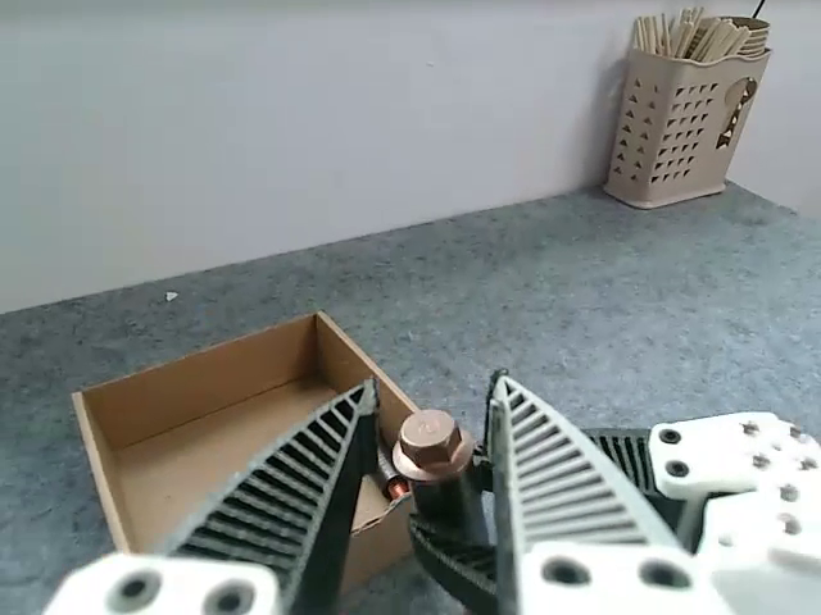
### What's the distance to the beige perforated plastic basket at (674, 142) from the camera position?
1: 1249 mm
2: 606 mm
2: 606 mm

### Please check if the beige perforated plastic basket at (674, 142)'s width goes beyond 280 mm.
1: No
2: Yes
1: No

